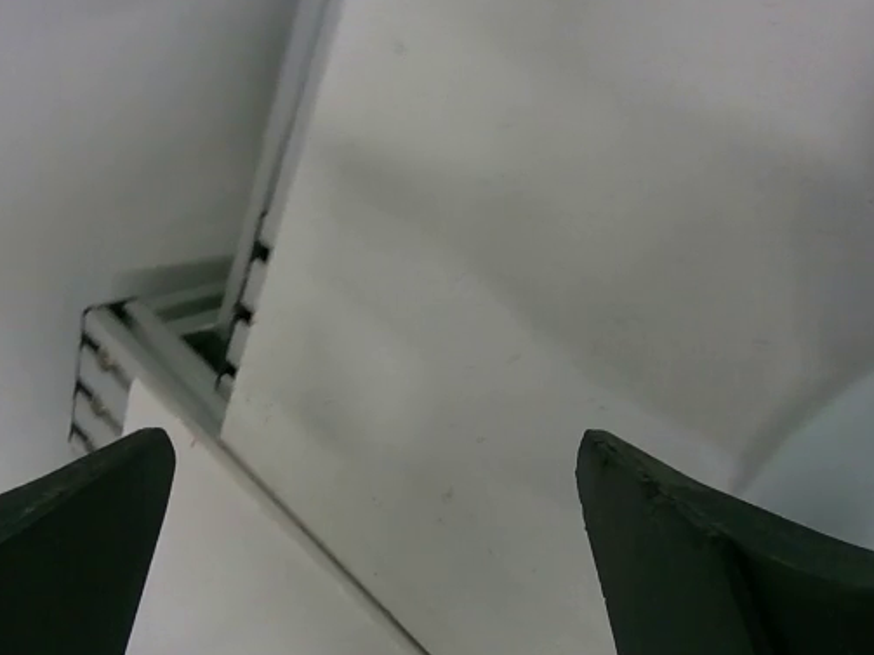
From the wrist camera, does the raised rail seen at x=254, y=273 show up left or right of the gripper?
Pretty sure it's left.

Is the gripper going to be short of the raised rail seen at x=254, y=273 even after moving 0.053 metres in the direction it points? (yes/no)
yes

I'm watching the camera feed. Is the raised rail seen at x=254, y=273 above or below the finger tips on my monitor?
The raised rail seen at x=254, y=273 appears above the finger tips in the photo.

